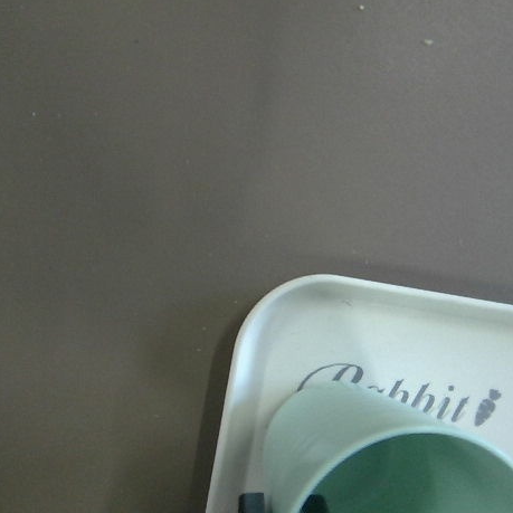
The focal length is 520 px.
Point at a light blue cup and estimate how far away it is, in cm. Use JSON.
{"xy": [347, 450], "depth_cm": 15.8}
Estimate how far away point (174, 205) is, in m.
0.206
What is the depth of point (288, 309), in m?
0.207
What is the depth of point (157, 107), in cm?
20.4
